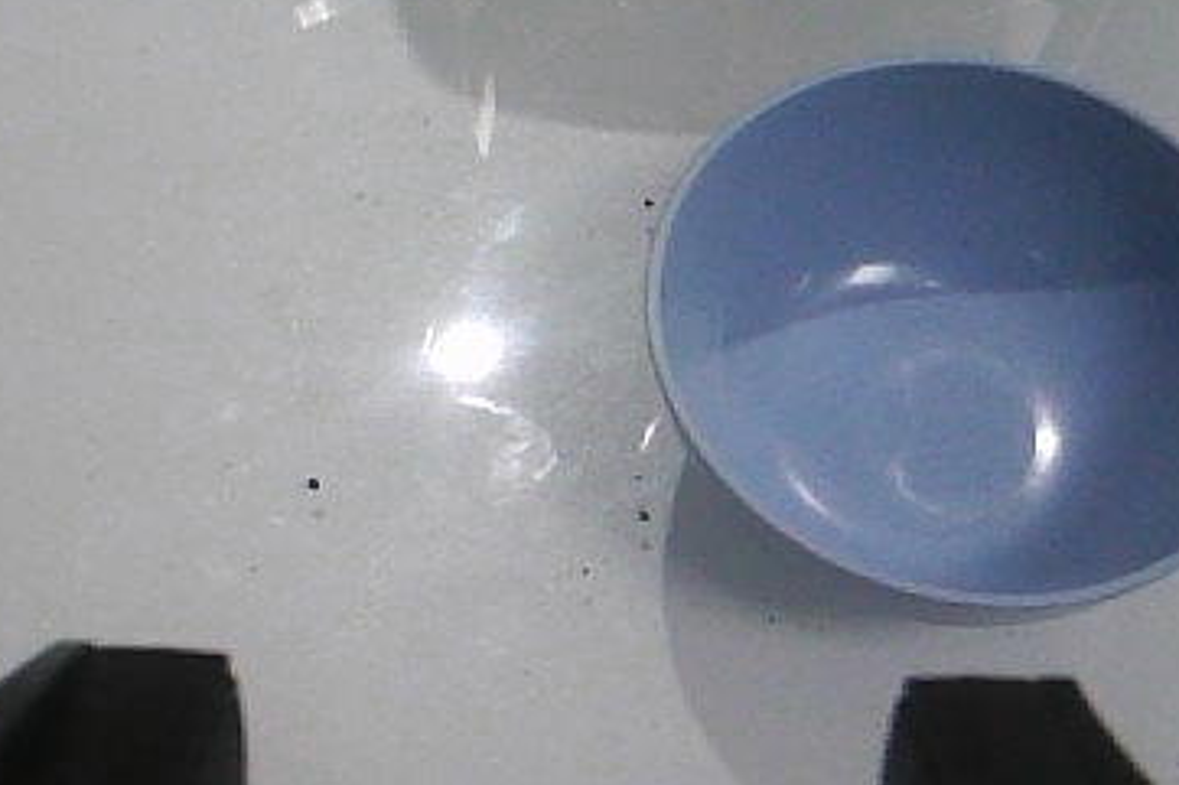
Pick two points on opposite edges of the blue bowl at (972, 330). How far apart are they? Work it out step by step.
True size: about 12.1 cm
Opposite edges: (853, 572), (1091, 97)
Size in pixels = sqrt((1091 - 853)^2 + (572 - 97)^2) = 531 px
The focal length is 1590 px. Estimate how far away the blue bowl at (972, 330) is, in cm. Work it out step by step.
Distance = focal length * true size / size in pixels = 1590 * 12.1 / 531 = 36.2 cm
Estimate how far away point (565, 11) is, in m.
0.448
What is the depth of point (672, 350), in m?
0.350
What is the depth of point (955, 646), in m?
0.360
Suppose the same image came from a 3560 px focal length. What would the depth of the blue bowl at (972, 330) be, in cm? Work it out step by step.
Distance = focal length * true size / size in pixels = 3560 * 12.1 / 531 = 81.1 cm
